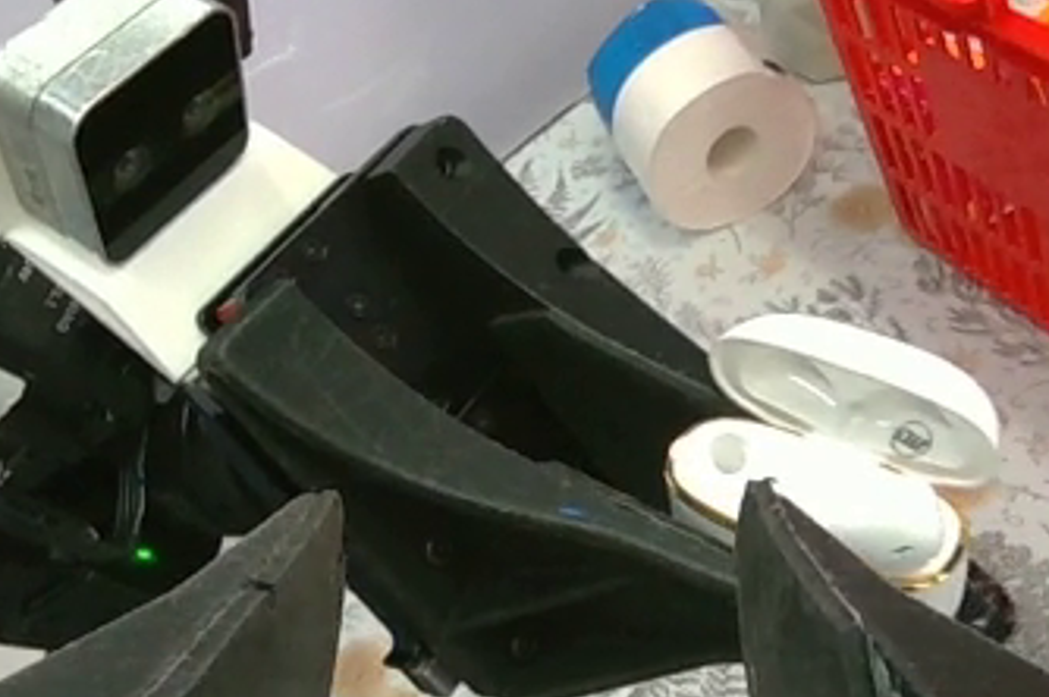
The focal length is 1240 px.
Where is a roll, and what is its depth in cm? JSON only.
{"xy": [714, 130], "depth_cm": 72.3}
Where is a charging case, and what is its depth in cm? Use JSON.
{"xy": [858, 425], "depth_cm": 21.7}
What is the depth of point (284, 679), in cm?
11.5
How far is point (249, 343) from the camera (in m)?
0.22
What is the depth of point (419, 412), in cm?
22.7
